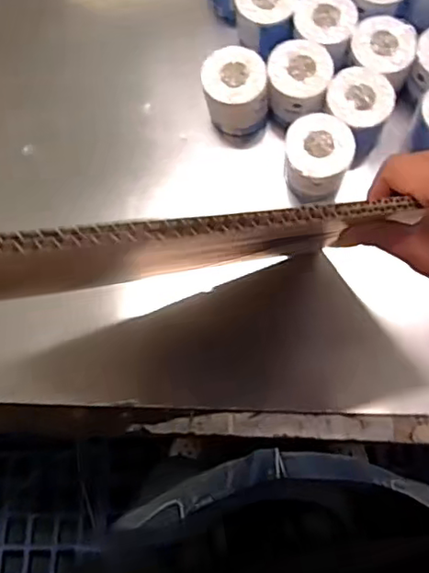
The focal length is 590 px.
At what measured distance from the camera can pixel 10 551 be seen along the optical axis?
1490mm

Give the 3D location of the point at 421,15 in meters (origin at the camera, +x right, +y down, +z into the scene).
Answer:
(0.336, -0.438, 0.886)

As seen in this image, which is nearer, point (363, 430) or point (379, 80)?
point (363, 430)

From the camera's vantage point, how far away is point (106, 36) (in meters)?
1.022

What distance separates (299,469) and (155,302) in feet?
1.837

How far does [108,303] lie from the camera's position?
1.058 metres

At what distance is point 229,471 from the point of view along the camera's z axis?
1.622 ft

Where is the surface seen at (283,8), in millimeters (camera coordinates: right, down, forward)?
(107, -432, 863)

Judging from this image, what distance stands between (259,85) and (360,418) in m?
0.486

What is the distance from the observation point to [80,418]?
0.737 meters

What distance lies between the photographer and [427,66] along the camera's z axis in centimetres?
84.1

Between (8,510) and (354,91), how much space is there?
1245mm

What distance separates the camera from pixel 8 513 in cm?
149.8

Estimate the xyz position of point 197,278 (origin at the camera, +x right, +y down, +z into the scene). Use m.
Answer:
(-0.026, -0.017, 0.961)

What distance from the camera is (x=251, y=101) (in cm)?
86.4

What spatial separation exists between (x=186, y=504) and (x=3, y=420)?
35.5 centimetres

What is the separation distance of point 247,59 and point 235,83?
40mm

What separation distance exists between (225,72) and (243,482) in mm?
607

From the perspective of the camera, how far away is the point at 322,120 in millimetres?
828
